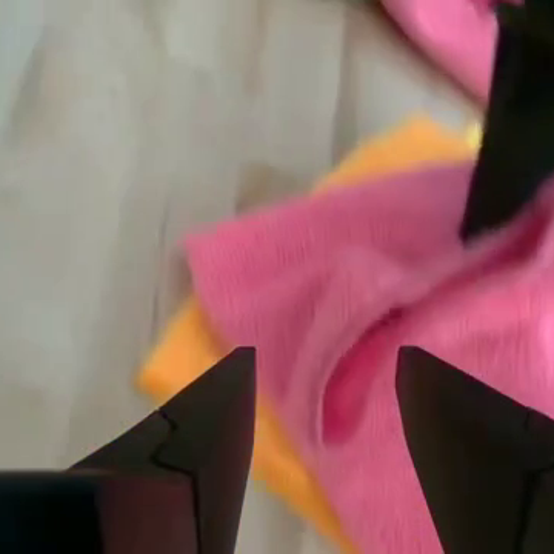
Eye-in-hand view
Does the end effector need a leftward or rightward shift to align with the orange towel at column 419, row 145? Right.
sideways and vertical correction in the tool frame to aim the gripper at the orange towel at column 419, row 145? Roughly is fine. 0.05 metres to the right and 0.03 metres up.
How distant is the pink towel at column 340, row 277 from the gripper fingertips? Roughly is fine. 0.08 metres.
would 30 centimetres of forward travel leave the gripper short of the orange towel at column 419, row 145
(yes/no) No.
